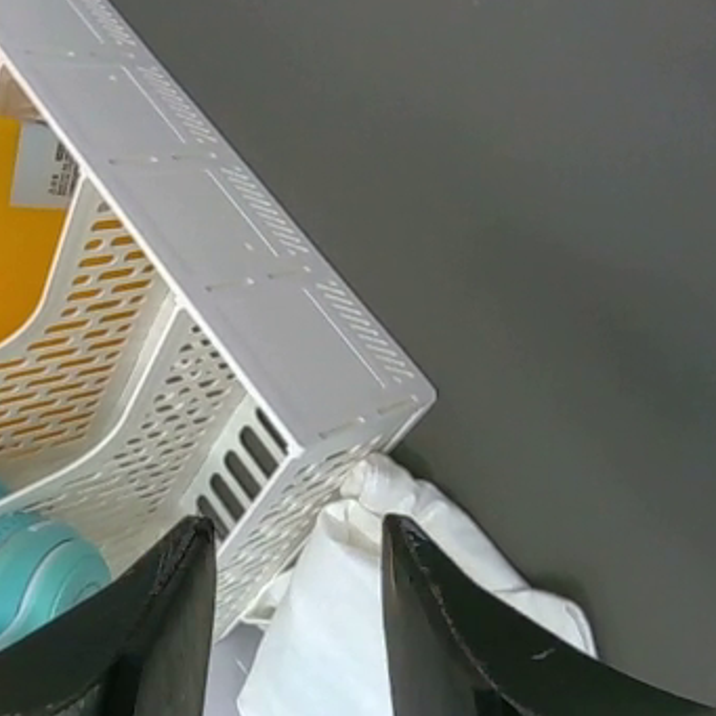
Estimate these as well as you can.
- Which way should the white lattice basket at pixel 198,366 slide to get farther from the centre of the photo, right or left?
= left
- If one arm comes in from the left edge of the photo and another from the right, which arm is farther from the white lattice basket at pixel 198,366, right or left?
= right
